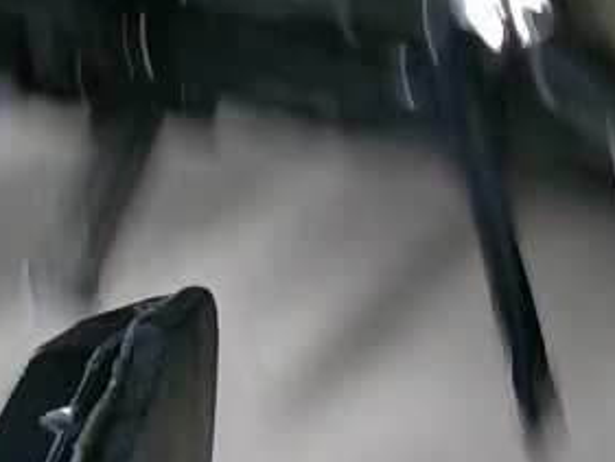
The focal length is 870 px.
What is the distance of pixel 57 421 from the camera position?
2.69 inches

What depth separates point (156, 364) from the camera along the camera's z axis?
75mm

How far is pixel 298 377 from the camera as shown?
0.659 feet

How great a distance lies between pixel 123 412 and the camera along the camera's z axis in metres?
0.07

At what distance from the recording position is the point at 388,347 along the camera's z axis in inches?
7.67

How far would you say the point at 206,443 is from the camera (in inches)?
3.70

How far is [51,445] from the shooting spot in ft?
0.22

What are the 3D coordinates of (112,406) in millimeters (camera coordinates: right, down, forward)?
(-15, 14, 70)

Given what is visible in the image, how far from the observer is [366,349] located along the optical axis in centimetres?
19.7

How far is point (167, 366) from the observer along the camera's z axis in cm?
7.7
